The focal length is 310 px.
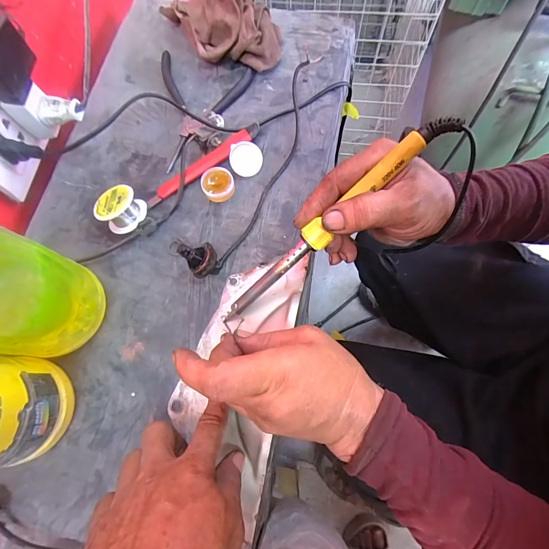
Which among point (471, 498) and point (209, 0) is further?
point (209, 0)

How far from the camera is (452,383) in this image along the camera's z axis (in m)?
0.383

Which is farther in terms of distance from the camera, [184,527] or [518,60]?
[518,60]

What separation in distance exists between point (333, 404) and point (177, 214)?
0.808ft

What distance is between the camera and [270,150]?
35.7cm

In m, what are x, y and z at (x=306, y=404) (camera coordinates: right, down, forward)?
(0.021, 0.086, 0.199)

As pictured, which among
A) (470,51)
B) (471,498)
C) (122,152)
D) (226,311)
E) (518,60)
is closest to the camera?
(471,498)

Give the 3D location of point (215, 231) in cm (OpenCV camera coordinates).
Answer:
(-6.1, -4.3, 33.3)

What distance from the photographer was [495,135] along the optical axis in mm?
679

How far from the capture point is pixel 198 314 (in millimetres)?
307

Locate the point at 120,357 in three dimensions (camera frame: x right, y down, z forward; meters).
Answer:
(-0.146, 0.081, 0.299)

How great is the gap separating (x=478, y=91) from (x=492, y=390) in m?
0.605

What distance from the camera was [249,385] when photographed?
189 millimetres

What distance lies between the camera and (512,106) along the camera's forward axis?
63.7 cm

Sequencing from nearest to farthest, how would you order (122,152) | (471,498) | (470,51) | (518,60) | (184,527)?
(184,527), (471,498), (122,152), (518,60), (470,51)

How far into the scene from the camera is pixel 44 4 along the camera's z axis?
372mm

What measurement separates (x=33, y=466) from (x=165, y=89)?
41.3cm

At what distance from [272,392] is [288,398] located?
1.2 cm

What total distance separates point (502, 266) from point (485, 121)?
0.435 meters

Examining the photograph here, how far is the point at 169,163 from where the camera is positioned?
363mm

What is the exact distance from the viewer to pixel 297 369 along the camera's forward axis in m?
0.199

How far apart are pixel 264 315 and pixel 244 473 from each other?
0.137m

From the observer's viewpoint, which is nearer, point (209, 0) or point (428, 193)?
point (428, 193)
